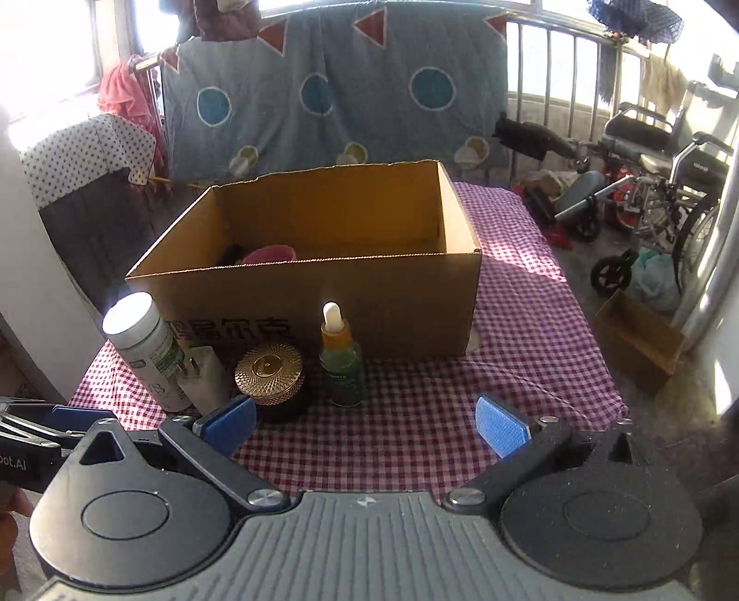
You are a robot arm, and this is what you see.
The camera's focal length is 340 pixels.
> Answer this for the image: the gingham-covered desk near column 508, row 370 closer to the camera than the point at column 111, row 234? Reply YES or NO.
YES
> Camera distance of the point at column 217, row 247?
41.3 centimetres
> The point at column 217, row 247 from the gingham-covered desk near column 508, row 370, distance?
36.8 centimetres
